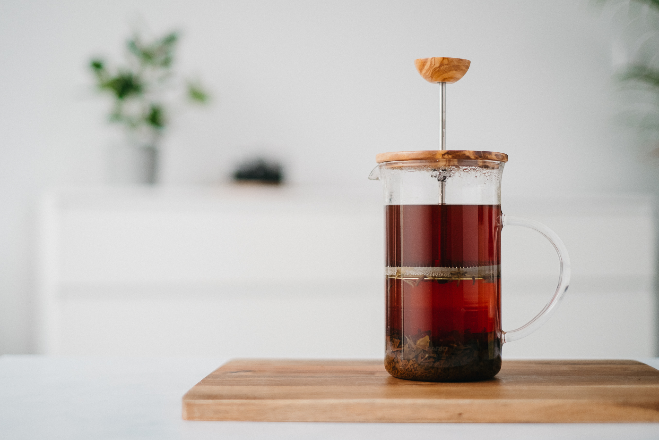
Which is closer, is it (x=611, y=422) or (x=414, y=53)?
(x=611, y=422)

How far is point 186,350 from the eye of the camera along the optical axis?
2.08 m

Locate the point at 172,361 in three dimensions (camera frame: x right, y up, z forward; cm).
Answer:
(-24, -22, 81)

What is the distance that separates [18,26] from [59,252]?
127 cm

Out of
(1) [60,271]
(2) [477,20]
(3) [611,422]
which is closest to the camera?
(3) [611,422]

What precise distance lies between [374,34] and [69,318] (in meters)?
1.85

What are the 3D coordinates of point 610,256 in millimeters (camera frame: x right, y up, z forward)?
(1131, -145, 2133)

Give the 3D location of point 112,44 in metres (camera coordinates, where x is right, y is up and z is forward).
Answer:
(-1.05, 0.85, 2.57)

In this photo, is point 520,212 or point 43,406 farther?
point 520,212

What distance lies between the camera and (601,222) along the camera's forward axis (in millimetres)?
2119

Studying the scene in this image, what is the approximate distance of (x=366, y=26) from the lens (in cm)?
257

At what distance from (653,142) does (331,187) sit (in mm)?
1596

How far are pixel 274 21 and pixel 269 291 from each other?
133 centimetres

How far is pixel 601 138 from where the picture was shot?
2.62 m

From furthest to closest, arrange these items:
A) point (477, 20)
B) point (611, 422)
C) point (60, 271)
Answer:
point (477, 20)
point (60, 271)
point (611, 422)

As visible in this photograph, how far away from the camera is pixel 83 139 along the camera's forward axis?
255 cm

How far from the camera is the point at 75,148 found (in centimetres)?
255

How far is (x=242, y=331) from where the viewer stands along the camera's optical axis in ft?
6.86

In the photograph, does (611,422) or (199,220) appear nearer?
(611,422)

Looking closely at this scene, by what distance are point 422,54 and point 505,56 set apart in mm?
404

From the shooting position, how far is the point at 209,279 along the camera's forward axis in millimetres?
2076

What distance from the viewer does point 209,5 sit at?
2.55 meters

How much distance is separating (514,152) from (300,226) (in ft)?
3.90
